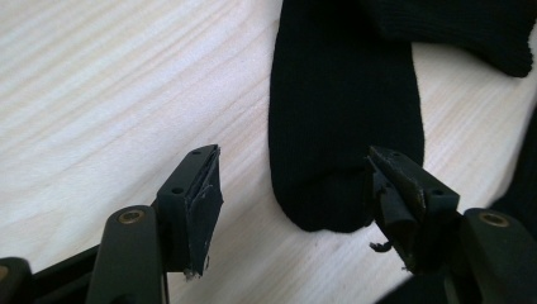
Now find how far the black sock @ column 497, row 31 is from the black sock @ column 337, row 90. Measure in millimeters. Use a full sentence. The segment joining the black sock @ column 337, row 90 and the black sock @ column 497, row 31 has a length of 113 millimetres.
